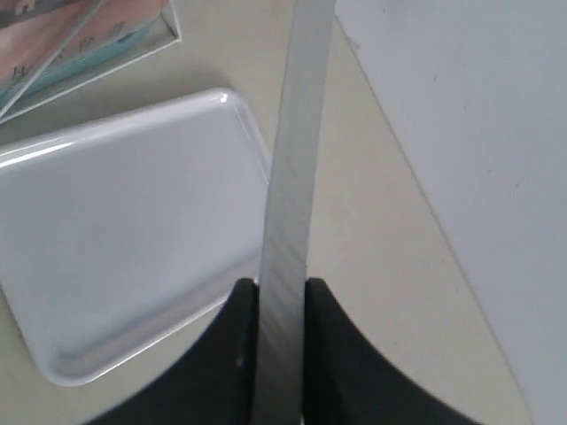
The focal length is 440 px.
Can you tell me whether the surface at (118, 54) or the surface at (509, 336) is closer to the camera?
surface at (118, 54)
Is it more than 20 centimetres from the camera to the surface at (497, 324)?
yes
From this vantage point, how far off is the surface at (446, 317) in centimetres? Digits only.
58.9
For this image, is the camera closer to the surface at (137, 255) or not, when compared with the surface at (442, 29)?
yes
